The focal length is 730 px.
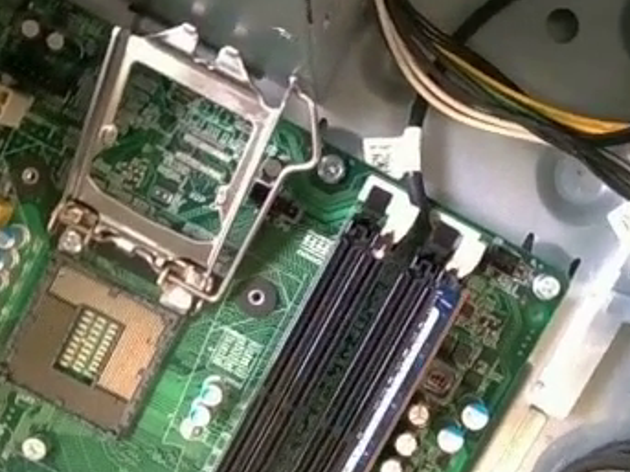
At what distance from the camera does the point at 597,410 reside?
23.0 cm

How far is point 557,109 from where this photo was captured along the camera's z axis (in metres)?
0.214

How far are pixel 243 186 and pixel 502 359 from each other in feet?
0.305

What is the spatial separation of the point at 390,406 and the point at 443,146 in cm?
8.0

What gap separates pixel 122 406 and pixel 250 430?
0.040 metres

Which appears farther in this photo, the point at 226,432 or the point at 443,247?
the point at 226,432

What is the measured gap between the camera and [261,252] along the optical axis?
0.215m

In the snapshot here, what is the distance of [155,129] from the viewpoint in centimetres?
21.4

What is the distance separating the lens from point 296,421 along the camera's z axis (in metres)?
0.211

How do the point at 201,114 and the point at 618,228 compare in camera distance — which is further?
the point at 201,114

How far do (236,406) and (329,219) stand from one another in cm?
6.3

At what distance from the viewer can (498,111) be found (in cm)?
21.3

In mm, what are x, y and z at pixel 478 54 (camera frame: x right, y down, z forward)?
(49, -54, 221)

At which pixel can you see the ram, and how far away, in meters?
(401, 377), 0.201 meters

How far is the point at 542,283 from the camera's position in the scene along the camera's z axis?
213 mm

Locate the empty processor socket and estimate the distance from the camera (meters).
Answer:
[112,338], 0.215 meters

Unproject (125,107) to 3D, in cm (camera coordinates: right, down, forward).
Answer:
(-5.4, -3.7, 21.3)

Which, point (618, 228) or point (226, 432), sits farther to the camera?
point (226, 432)

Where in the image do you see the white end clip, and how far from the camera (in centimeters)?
(461, 247), 19.7 centimeters

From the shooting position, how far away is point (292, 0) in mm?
120
